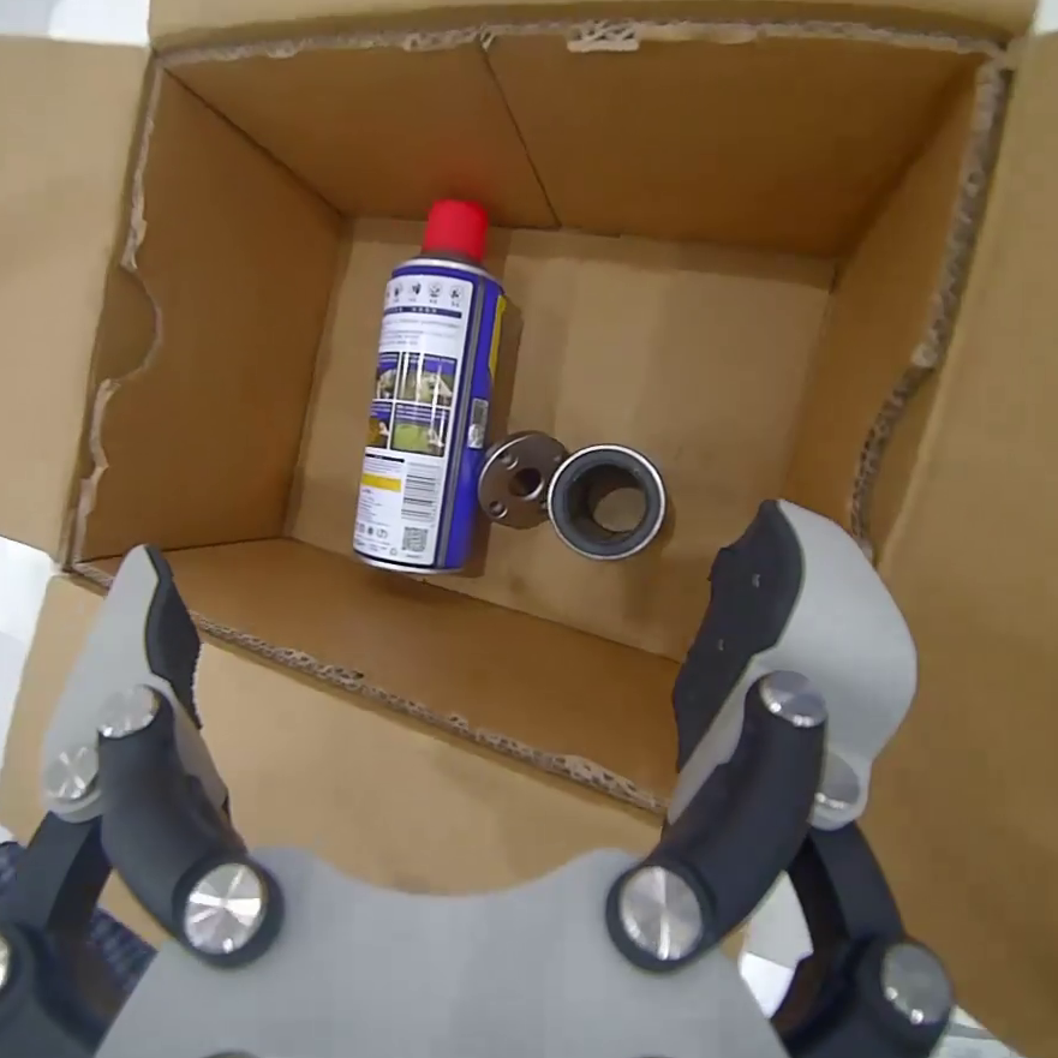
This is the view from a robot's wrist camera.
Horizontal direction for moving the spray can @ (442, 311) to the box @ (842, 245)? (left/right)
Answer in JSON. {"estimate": "right"}
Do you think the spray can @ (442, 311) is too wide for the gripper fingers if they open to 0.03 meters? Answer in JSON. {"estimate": true}
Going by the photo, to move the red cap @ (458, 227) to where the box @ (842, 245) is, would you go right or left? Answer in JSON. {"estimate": "right"}
